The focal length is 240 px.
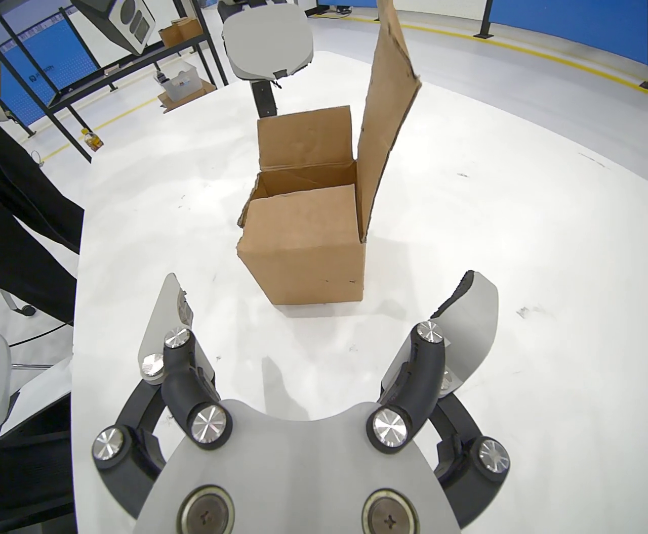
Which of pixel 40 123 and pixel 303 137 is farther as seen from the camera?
pixel 40 123

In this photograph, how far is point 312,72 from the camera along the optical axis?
0.491 metres

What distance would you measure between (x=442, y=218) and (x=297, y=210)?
0.158 meters

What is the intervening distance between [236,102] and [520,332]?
57.6 cm

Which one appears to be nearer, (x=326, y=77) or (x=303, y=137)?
(x=303, y=137)

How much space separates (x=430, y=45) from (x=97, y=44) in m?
3.701

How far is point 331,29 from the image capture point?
103.19 inches

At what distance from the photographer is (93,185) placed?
0.419 meters

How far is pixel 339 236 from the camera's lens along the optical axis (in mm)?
142

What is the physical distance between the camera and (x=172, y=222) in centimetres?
31.3

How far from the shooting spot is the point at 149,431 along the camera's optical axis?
0.077m

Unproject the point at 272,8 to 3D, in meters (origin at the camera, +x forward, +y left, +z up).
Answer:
(0.138, 0.020, 0.159)

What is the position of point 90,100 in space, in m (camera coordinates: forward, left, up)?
(2.799, 2.621, 2.035)

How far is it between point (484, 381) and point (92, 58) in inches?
174.03

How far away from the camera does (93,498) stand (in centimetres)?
16.3

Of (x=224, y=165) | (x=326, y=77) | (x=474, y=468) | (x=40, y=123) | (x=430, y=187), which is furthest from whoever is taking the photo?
(x=40, y=123)

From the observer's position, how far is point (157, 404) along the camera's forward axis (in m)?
0.079

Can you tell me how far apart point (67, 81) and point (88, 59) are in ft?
1.164

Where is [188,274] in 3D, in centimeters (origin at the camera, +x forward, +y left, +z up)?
(26.0, 12.5, -1.1)

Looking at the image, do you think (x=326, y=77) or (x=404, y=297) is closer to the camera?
(x=404, y=297)

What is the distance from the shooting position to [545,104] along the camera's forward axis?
1284mm

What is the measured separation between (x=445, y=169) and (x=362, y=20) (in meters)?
3.686

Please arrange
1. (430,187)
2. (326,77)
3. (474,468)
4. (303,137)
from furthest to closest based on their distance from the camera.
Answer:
(326,77) → (430,187) → (303,137) → (474,468)
